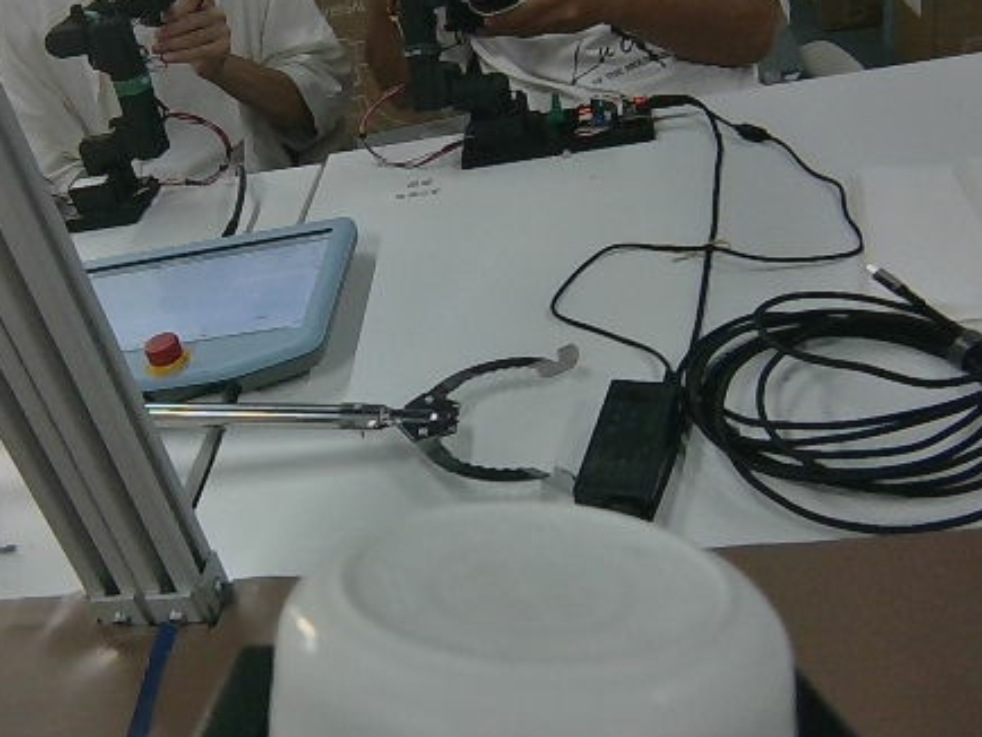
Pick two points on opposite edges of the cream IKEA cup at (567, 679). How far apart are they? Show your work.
Physical size ~ 5.8 cm
Opposite edges: (274, 679), (793, 679)
Size in the image = 793 - 274 = 519 px
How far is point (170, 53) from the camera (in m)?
1.234
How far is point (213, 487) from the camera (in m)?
0.756
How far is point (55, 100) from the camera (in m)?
1.461
